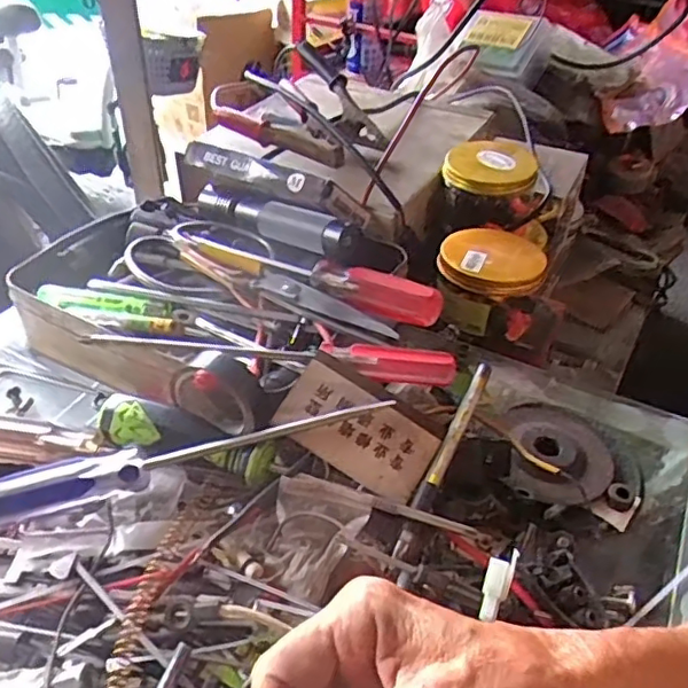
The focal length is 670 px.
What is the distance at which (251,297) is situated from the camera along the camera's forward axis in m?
0.475

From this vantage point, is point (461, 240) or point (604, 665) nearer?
point (604, 665)

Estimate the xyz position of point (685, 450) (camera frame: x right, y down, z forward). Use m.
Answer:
(0.237, 0.074, 0.468)

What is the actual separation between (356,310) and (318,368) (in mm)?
72

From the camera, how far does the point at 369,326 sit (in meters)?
0.445

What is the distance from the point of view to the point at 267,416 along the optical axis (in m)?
0.392

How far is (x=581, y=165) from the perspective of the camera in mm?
716

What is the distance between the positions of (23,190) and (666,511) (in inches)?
87.40

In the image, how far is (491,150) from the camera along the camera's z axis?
0.619 m

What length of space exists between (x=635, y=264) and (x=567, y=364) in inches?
8.94

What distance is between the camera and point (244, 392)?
0.390 m

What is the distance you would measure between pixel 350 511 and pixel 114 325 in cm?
20.1

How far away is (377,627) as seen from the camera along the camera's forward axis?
23.4 centimetres

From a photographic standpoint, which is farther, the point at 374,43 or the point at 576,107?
the point at 374,43

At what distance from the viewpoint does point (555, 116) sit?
925mm

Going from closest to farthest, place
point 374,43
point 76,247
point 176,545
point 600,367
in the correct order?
1. point 176,545
2. point 76,247
3. point 600,367
4. point 374,43

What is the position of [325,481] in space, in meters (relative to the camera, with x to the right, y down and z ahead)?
(-0.011, 0.077, 0.379)

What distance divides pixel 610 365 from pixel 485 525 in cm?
38.0

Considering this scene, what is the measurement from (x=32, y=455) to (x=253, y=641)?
0.179m

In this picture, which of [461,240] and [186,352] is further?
[461,240]

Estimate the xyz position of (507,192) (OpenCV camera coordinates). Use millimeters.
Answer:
(143, -133, 588)

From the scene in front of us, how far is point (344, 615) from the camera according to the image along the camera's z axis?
0.770 feet

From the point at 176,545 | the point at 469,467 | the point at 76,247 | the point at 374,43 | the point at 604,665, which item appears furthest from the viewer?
the point at 374,43
